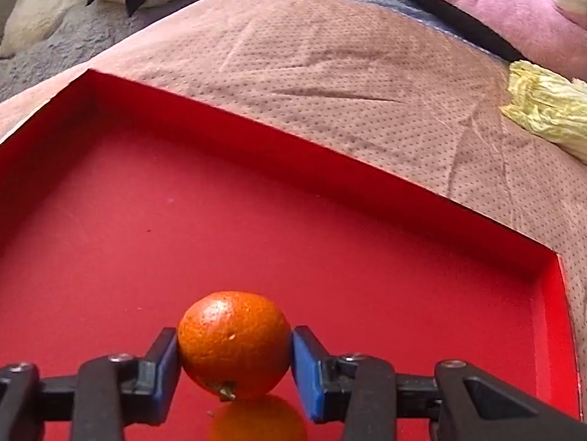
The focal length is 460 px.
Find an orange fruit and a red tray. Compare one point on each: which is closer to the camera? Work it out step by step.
Orange fruit: pixel (233, 338), depth ≈ 13.0 cm
Red tray: pixel (127, 201), depth ≈ 24.8 cm
Comparison: 13.0 < 24.8
Closer to the camera: orange fruit
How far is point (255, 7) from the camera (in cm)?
44.5
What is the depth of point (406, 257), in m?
0.258
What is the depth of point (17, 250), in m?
0.213
